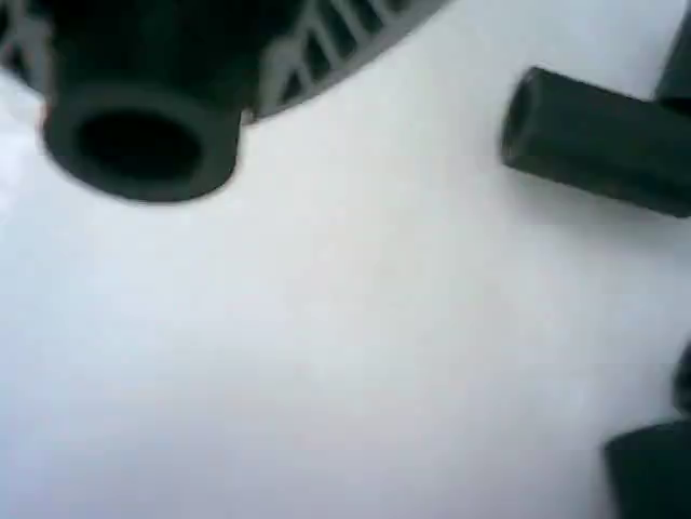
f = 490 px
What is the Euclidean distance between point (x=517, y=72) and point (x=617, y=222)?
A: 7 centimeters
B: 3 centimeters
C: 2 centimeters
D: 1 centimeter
A
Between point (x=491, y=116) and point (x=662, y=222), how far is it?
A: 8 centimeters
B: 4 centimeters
A
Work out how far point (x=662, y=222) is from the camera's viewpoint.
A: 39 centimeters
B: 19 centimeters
B
